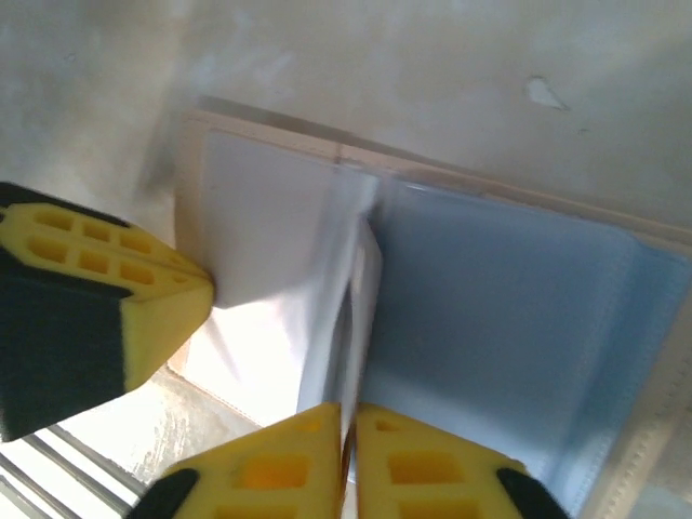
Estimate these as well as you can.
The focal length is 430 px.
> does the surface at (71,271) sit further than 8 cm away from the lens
yes
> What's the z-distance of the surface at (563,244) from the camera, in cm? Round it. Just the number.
10
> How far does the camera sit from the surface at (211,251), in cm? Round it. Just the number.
15
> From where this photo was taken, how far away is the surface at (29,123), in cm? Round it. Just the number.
19
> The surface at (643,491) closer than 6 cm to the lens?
no
